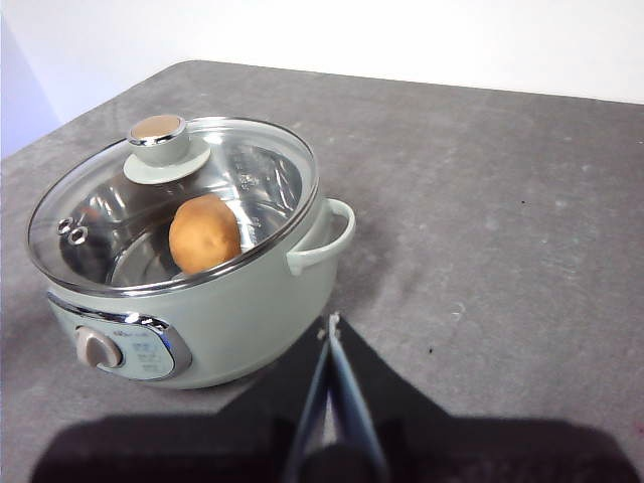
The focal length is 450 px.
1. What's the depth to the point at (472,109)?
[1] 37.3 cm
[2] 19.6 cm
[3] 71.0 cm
[3] 71.0 cm
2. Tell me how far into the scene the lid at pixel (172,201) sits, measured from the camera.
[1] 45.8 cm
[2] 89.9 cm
[1] 45.8 cm
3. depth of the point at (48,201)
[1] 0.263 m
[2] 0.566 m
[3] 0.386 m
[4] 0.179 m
[3] 0.386 m
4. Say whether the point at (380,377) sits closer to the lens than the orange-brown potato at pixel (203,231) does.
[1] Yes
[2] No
[1] Yes
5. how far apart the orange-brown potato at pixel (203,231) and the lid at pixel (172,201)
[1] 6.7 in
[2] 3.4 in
[2] 3.4 in
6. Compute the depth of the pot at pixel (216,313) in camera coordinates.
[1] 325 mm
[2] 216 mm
[1] 325 mm
